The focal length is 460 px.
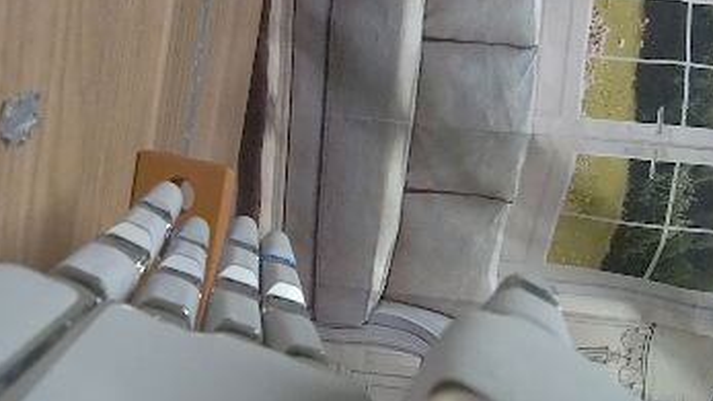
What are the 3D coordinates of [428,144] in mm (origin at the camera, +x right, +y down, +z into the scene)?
(96, -69, 645)

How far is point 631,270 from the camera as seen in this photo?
0.663m

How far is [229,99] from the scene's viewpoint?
514 millimetres

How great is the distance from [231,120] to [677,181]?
0.575 m

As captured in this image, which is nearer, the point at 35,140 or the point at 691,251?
the point at 35,140

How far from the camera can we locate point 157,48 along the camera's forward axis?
0.912ft

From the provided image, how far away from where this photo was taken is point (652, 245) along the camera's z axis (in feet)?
2.108

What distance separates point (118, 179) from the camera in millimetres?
247

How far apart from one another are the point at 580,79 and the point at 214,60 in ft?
1.531

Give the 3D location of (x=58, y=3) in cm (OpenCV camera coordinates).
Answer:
(-11.5, -7.0, 17.0)

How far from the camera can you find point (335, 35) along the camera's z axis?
0.621m

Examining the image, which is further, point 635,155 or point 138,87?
point 635,155

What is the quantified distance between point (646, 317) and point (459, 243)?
28.7cm

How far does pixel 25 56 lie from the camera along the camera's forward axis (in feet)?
0.509

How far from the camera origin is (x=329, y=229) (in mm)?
650

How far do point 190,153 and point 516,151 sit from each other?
431 mm

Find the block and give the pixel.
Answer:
[173, 175]

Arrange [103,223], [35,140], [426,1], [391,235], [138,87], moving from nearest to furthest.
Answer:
[35,140], [103,223], [138,87], [426,1], [391,235]
